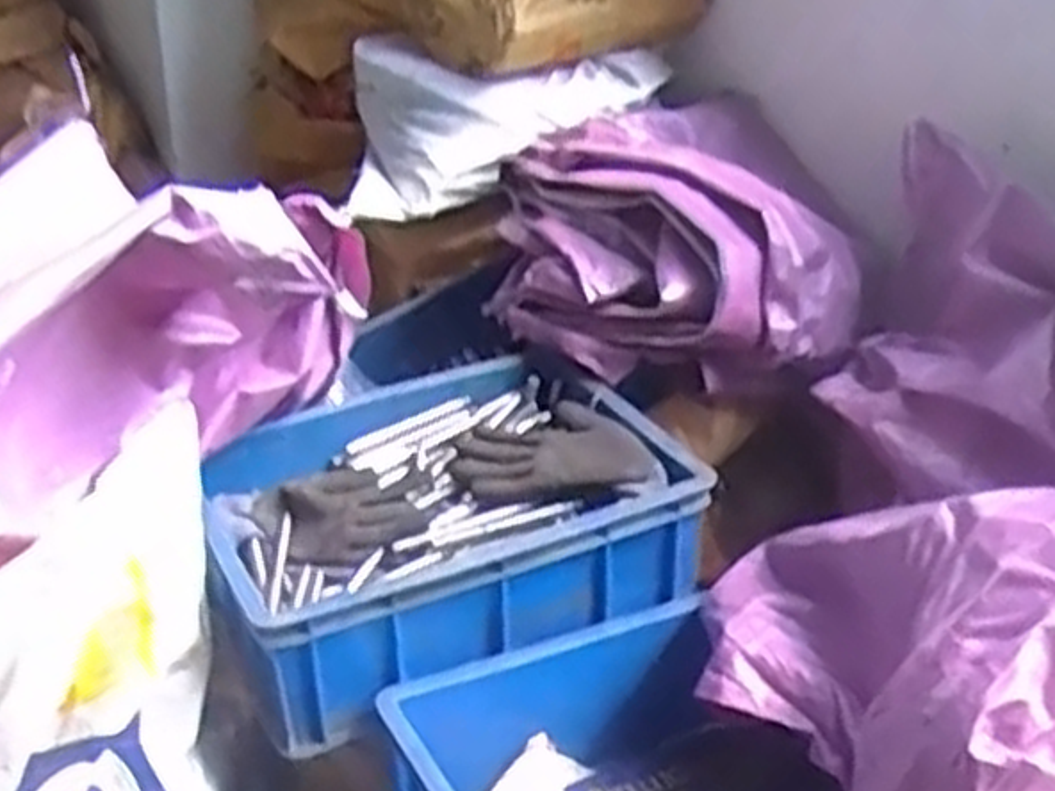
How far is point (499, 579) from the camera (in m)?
1.072
